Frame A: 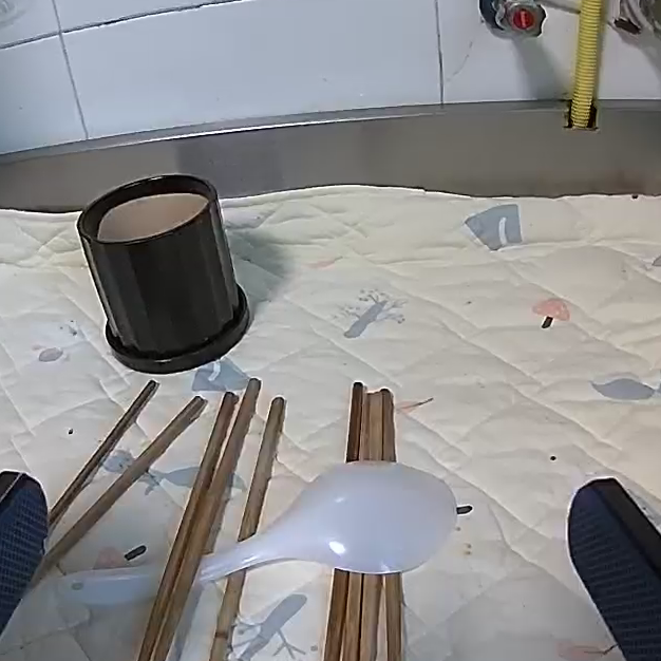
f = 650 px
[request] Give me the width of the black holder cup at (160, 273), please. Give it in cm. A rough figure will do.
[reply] 10
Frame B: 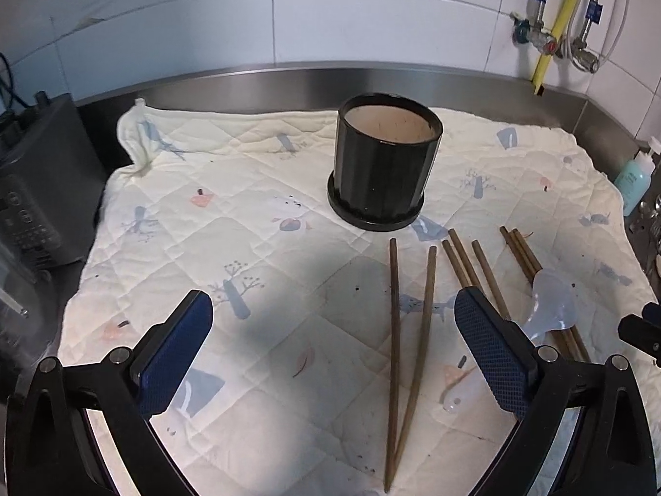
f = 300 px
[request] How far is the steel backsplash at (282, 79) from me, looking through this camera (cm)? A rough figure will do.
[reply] 36
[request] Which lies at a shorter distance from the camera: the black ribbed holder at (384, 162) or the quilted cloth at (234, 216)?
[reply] black ribbed holder
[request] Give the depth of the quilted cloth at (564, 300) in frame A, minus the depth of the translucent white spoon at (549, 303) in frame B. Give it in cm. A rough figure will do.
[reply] 21
